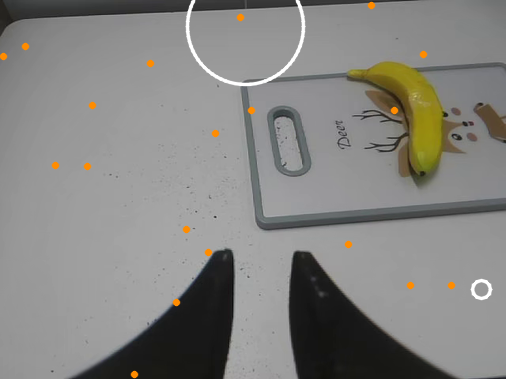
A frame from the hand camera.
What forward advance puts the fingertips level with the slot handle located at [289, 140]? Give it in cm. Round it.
34 cm
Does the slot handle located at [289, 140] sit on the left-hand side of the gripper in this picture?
no
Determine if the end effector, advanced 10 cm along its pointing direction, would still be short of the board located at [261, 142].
yes
